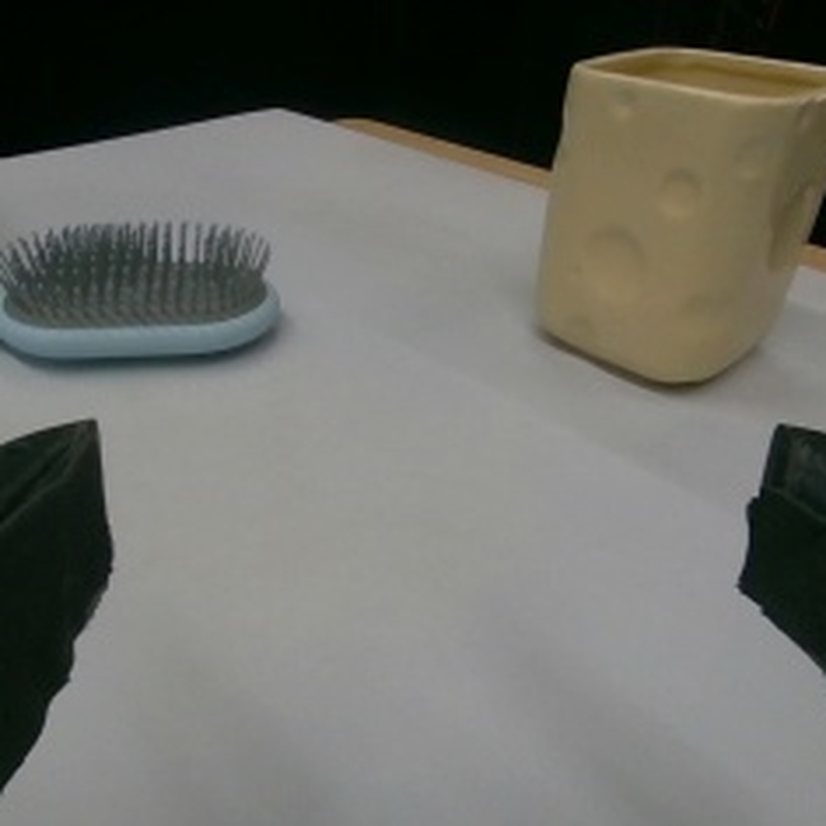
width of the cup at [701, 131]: 4 in
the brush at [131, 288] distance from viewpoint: 12 in
